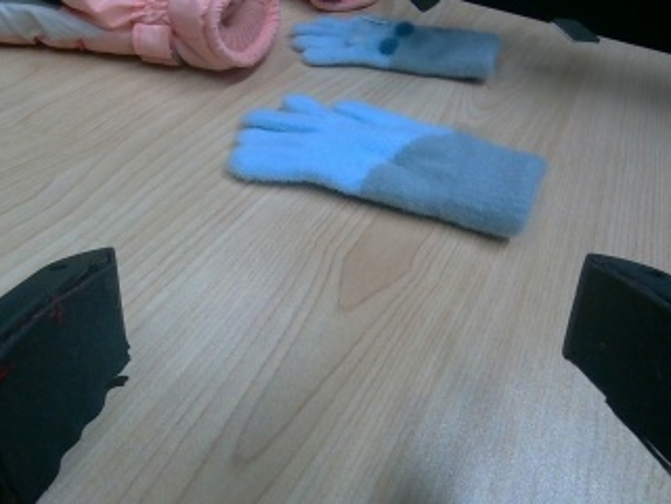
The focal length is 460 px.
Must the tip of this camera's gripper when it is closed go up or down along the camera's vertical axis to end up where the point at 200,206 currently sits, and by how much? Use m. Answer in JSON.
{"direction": "up", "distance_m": 0.026}

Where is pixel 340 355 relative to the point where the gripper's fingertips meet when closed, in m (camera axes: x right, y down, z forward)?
(0.000, 0.024, 0.027)

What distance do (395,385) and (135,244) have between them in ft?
0.336

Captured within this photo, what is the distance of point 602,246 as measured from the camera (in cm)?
19.6

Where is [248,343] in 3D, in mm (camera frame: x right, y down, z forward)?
(-27, 28, 139)

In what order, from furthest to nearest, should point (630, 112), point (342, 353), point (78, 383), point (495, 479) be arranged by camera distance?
point (630, 112), point (342, 353), point (495, 479), point (78, 383)

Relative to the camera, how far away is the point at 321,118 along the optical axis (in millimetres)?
220

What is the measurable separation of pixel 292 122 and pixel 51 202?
0.361 ft

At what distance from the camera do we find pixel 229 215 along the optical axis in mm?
178

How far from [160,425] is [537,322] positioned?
12.6 cm

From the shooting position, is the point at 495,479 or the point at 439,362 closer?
the point at 495,479

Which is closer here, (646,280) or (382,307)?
(646,280)

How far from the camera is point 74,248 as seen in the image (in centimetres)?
15.5

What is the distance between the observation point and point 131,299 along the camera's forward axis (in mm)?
144

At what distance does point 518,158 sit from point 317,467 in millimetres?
159

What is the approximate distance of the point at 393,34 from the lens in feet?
0.978

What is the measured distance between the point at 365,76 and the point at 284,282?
175 mm

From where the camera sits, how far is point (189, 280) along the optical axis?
0.153 metres

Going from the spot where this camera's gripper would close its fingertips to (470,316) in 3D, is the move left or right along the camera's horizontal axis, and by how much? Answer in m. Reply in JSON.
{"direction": "right", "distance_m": 0.045}

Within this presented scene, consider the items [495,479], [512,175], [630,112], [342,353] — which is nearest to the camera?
[495,479]

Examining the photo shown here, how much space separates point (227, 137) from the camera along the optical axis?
8.51 inches

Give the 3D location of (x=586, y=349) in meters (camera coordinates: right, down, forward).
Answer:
(0.046, 0.018, 0.088)

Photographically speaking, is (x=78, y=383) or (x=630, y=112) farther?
(x=630, y=112)

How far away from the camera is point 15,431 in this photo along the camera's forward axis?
0.058 metres

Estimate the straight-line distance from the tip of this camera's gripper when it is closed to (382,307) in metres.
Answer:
0.046

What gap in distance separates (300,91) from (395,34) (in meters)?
0.085

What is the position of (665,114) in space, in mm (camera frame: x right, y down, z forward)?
(204, -85, 296)
